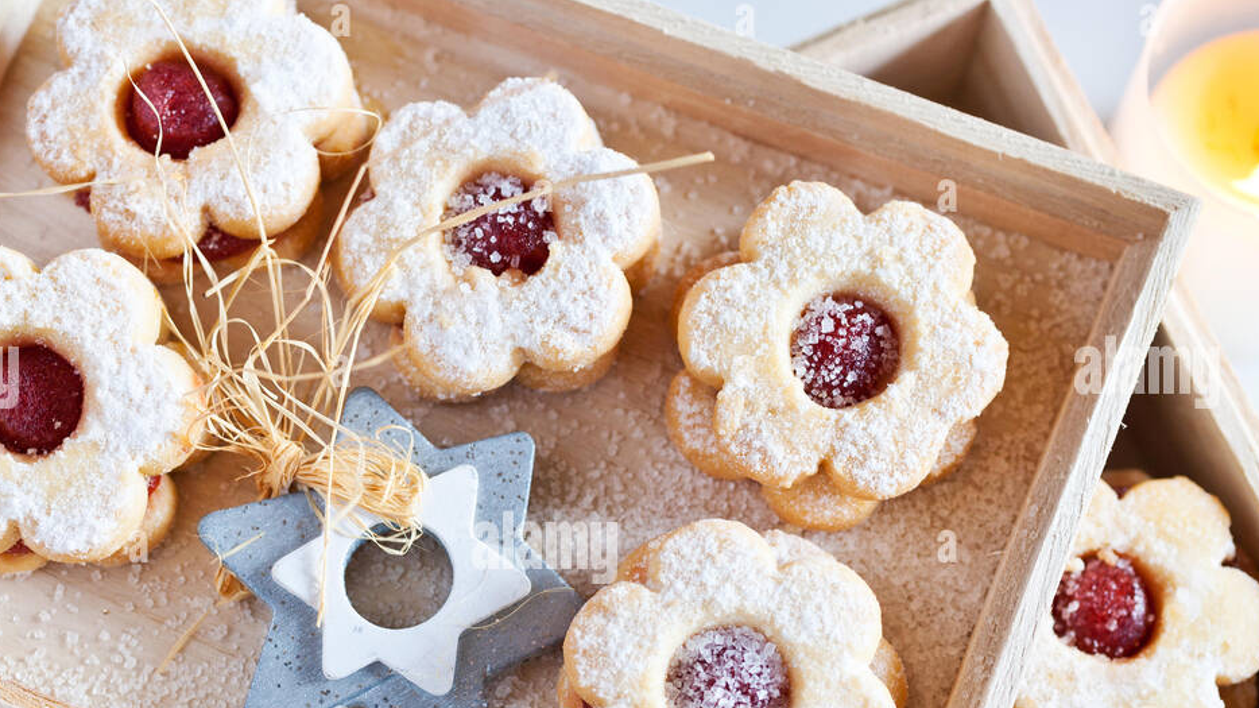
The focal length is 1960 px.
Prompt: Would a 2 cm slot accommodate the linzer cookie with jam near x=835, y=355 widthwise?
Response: No.

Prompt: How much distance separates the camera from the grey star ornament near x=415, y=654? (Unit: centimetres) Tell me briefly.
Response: I'd say 28.7 cm.

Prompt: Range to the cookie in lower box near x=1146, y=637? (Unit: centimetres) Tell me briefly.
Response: About 31.4 cm from the camera.

